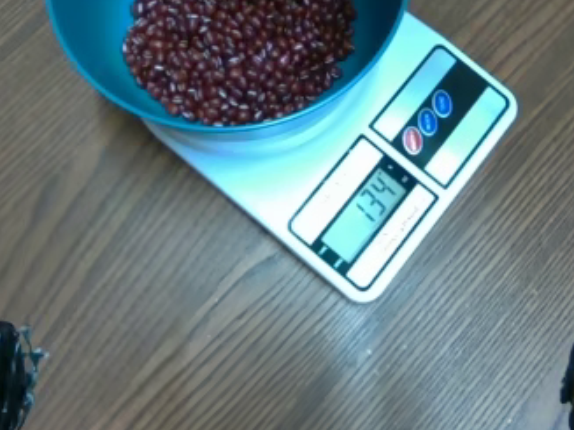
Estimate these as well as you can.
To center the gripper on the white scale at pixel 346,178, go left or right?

right

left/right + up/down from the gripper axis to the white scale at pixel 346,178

right 2.3 centimetres / down 7.7 centimetres

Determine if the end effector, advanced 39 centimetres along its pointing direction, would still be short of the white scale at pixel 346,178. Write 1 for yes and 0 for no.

0

